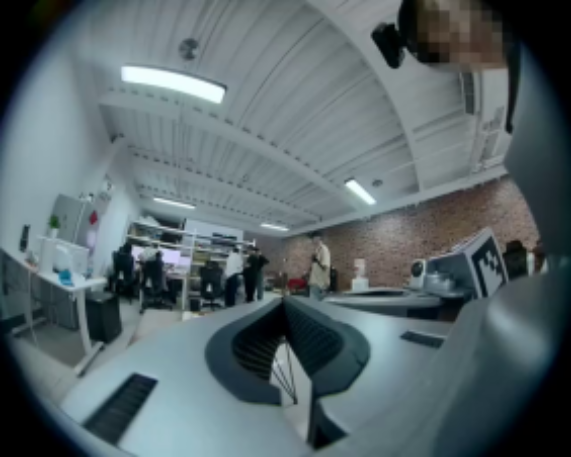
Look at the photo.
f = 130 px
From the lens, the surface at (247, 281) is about 10.5 feet away.
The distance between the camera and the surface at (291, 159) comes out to 6.7 feet.
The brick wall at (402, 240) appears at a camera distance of 8.1 feet.
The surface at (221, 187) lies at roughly 9.1 feet from the camera.
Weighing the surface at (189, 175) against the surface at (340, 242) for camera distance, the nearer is the surface at (189, 175).
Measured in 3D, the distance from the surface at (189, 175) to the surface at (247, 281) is 9.2 feet.
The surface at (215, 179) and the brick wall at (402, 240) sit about 14.4 feet from each other.
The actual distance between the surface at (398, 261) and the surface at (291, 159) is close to 10.1 feet.
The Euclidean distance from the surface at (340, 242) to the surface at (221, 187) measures 11.2 feet.
